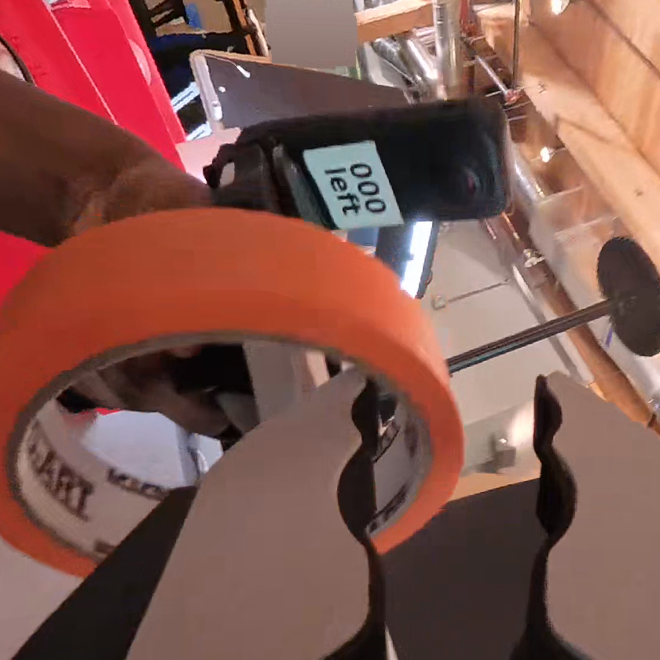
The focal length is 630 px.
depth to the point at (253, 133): 289mm.
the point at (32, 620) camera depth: 381mm.
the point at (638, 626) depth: 63mm.
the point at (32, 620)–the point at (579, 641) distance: 394mm.
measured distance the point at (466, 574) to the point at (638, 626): 668mm.
